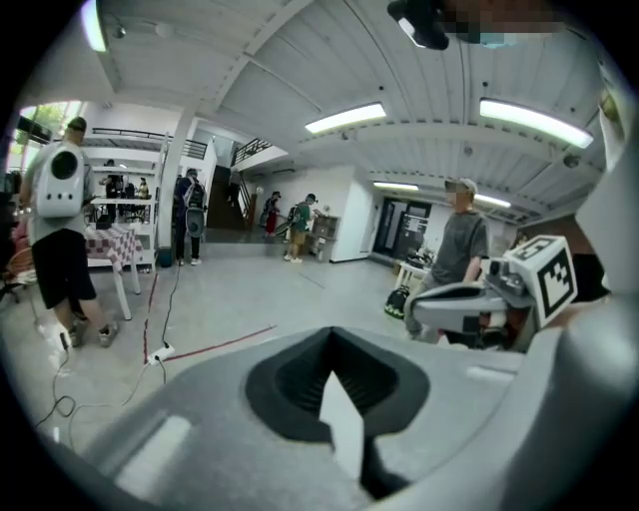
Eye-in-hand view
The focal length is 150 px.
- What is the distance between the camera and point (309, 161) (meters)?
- 4.25 m
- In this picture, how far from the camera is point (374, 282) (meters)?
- 3.43 m
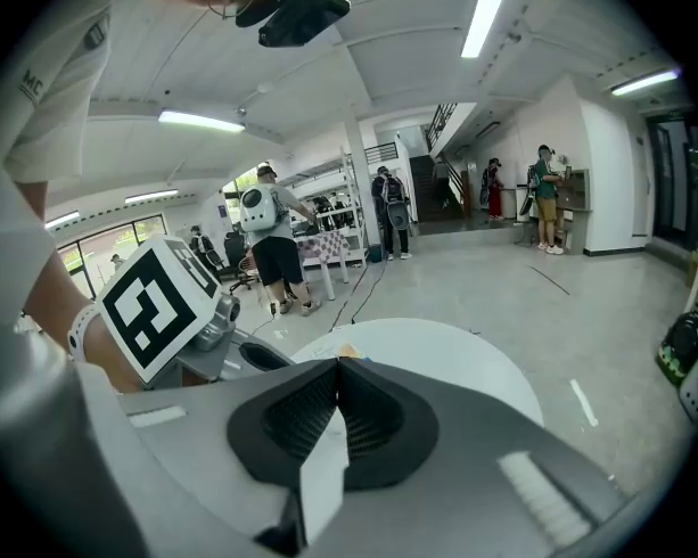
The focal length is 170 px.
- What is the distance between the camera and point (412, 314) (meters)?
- 1.51 m
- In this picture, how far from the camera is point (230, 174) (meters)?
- 3.47 m
